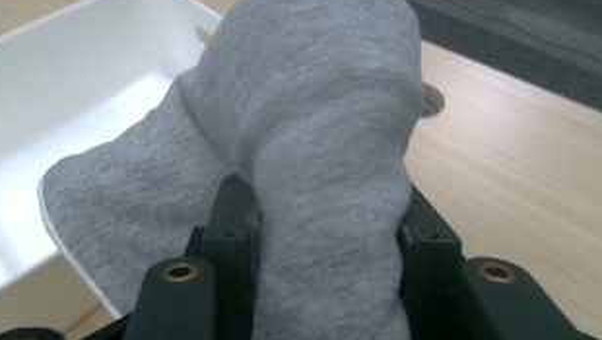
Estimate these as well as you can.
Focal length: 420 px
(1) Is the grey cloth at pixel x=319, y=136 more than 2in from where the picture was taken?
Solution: yes
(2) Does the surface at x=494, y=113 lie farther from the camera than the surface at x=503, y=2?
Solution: no
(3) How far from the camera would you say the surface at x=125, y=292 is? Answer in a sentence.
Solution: By my estimate, the surface at x=125, y=292 is 4.3in from the camera.
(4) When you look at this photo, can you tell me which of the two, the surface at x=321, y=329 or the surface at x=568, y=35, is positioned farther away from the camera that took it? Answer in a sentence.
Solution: As for the surface at x=321, y=329 and the surface at x=568, y=35, the farther away is the surface at x=568, y=35.
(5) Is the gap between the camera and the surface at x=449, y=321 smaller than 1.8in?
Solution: no
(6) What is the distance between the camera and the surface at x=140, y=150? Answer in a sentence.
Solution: The distance between the camera and the surface at x=140, y=150 comes out to 4.6in.
